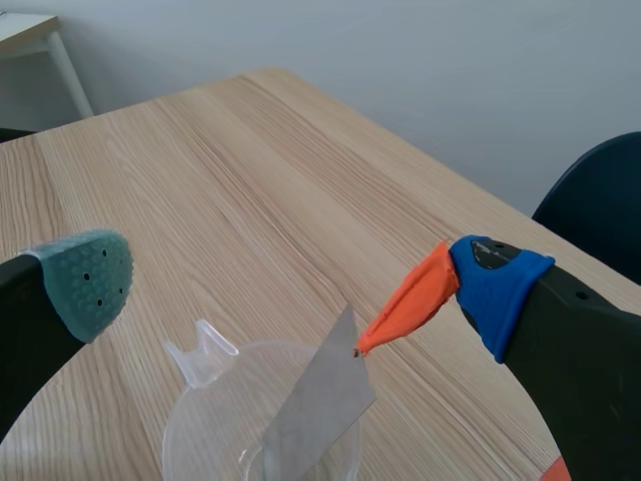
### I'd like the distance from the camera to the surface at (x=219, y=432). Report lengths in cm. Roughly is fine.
Close to 27 centimetres.

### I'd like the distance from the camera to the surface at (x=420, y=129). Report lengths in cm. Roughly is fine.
94 centimetres or so.

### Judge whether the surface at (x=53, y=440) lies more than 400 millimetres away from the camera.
no

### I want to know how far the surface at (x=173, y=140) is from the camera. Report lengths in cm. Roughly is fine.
52 centimetres from the camera.

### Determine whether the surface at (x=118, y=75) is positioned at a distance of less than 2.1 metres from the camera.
yes

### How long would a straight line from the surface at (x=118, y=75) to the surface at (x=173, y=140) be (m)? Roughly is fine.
Looks like 0.64 metres.

